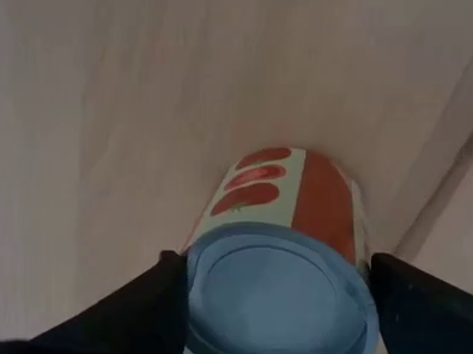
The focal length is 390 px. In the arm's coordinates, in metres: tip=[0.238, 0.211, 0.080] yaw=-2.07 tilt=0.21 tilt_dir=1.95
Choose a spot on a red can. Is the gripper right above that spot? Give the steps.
Red can: pixel (282, 292)
Where the gripper would land: (290, 274)
Gap right in the image: about -0.003 m
Gap up in the image: about -0.004 m
Image right, in the arm's axes = (cos(yaw), sin(yaw)) = (cos(-2.07), sin(-2.07)) = (-0.479, -0.878)
Image up, in the arm's axes = (-sin(yaw), cos(yaw)) = (0.878, -0.479)
Move = gap right * image right + gap up * image up = -0.003 * (-0.479, -0.878) + (-0.004) * (0.878, -0.479) = (-0.002, 0.005) m
Goal = tip + move = (0.238, 0.211) + (-0.002, 0.005) = (0.236, 0.216) m
Distance to move = sqrt((-0.002)^2 + 0.005^2) = 0.005 m
Lined up (within 0.02 m)? 0.005 < 0.02, so yes
